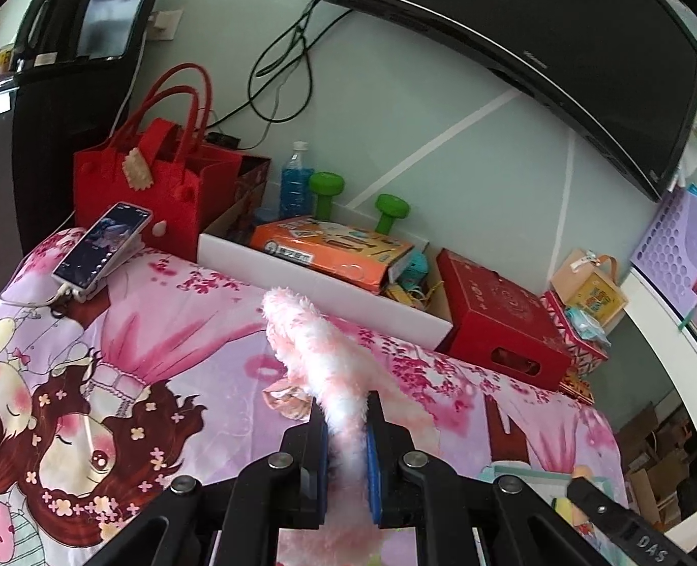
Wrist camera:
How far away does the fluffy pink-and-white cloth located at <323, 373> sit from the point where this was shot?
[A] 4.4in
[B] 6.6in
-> A
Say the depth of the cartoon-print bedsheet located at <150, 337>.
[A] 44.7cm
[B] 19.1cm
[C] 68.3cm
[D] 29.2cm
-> D
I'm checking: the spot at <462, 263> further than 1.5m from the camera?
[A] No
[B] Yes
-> A
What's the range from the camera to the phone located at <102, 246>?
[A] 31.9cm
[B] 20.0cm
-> A
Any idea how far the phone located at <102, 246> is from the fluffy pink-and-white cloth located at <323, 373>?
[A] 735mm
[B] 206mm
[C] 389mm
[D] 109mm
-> C
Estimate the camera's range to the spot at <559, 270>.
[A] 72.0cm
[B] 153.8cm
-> A
